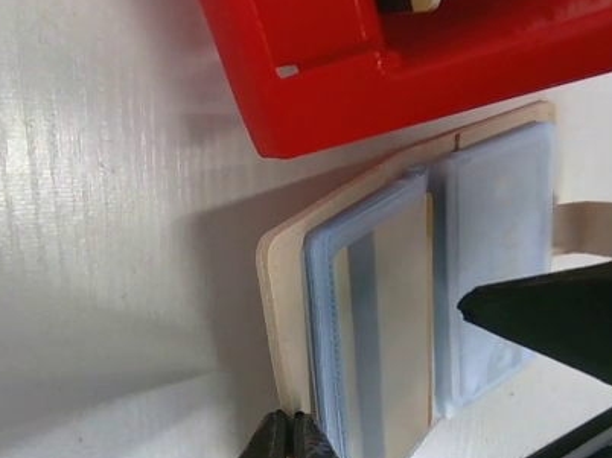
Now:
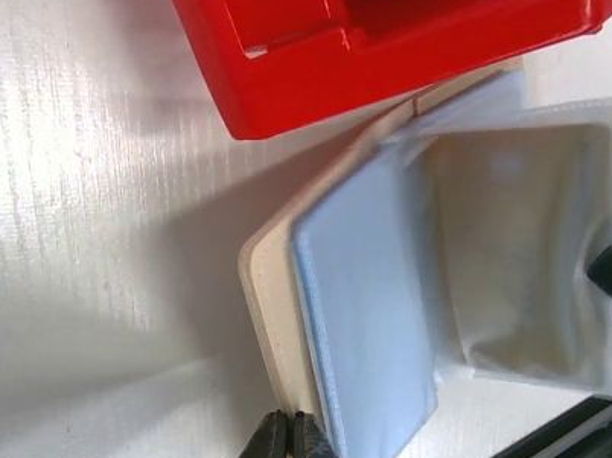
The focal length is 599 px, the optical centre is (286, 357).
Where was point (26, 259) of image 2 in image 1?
[45, 269]
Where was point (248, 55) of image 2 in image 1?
[280, 74]
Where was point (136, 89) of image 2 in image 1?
[162, 100]
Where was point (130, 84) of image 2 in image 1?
[156, 95]
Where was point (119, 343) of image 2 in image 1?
[134, 354]
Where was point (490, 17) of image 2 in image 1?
[528, 47]
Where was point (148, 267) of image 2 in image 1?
[166, 278]
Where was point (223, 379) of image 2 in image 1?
[235, 391]
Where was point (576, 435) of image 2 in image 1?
[583, 453]
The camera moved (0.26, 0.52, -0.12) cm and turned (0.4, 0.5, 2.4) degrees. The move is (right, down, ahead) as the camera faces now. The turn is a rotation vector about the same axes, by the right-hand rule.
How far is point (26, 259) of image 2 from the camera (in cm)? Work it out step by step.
Match in image 1: (45, 269)
Lens distortion: small
Corrected for the turn = (45, 269) rotated by (-0.4, -0.5, -2.4) degrees = (36, 283)
Shift in y = 283 - 259 = 24 px
Pixels from centre = 283 - 357 = -74 px
Depth = (focal length × move down - pixels from centre × move ahead) / shift = (599 × 0.52 - (-74) × (-0.12)) / 24 = (311.48 - 8.88) / 24 = 302.6 / 24 = 12.6 cm
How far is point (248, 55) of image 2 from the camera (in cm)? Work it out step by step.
Match in image 1: (280, 74)
Lens distortion: small
Corrected for the turn = (280, 74) rotated by (-0.4, -0.5, -2.4) degrees = (263, 80)
Shift in y = 80 - 55 = 25 px
Pixels from centre = 80 - 357 = -277 px
Depth = (focal length × move down - pixels from centre × move ahead) / shift = (599 × 0.52 - (-277) × (-0.12)) / 25 = (311.48 - 33.24) / 25 = 278.24 / 25 = 11.1 cm
